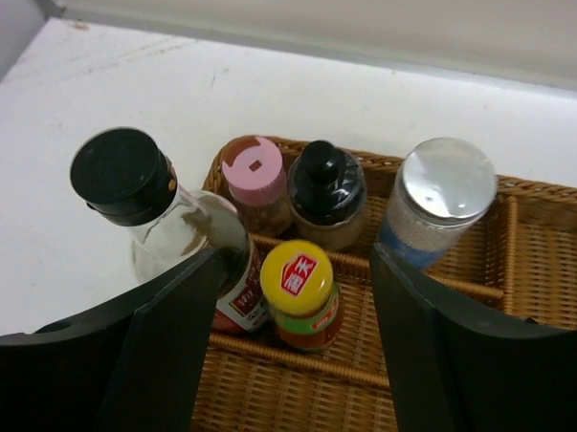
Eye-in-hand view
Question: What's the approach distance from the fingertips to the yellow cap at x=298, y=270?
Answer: 0.2 inches

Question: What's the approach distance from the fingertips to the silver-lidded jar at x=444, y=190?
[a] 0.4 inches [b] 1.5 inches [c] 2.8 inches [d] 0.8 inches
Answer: c

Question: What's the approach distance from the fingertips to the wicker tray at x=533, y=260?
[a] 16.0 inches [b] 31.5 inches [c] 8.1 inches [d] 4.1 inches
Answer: d

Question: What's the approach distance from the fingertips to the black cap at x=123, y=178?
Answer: 0.4 inches

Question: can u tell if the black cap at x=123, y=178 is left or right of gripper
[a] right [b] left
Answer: b

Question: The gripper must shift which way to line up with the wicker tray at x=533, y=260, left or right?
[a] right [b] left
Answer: a

